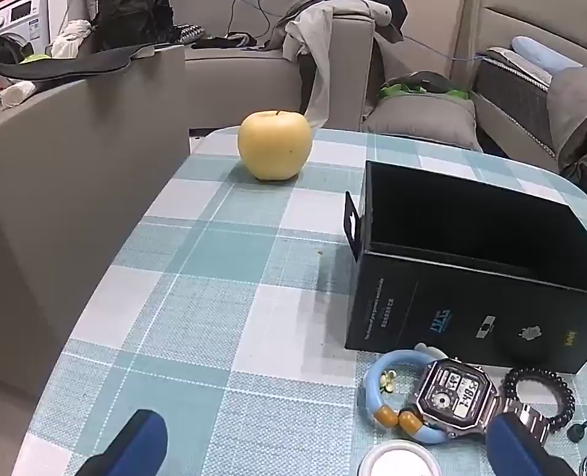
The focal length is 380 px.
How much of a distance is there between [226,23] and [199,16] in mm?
146

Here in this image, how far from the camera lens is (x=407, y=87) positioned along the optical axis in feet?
5.183

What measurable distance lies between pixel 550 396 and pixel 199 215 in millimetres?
317

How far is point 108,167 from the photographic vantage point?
13.98 inches

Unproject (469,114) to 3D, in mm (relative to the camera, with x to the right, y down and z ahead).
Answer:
(727, -560, 1447)

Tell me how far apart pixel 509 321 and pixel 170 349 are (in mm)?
201

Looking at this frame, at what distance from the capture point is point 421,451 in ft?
0.522

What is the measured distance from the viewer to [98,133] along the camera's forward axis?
33.2 centimetres

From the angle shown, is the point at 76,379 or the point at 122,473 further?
the point at 76,379

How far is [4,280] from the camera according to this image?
26.6 cm

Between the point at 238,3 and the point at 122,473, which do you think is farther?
the point at 238,3

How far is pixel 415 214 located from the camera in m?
0.286

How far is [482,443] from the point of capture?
0.538 feet

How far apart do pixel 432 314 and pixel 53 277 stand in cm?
31.0

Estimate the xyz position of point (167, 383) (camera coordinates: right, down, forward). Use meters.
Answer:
(-0.073, 0.079, 0.194)

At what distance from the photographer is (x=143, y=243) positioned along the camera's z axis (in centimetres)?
30.3

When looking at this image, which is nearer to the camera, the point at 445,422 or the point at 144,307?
the point at 445,422
